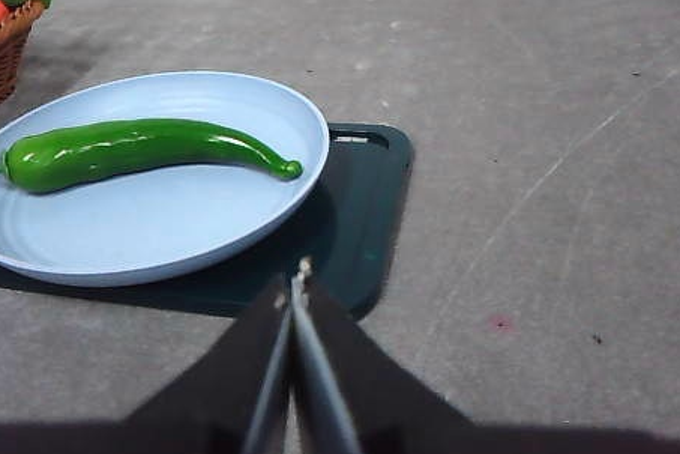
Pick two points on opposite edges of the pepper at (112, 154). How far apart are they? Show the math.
Physical size ≈ 14.6 cm
Opposite edges: (0, 161), (268, 146)
Apparent size = √((268 − 0)² + (161 − 146)²) = 268 px
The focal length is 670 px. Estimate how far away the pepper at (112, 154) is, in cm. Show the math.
Distance = focal length × physical size ÷ apparent size = 670 × 14.6 ÷ 268 = 36.5 cm
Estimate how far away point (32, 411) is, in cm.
26.7
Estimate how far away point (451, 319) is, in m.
0.286
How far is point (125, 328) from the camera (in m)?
0.300
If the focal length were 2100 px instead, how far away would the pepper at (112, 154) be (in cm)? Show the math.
Distance = focal length × physical size ÷ apparent size = 2100 × 14.6 ÷ 268 = 114.4 cm
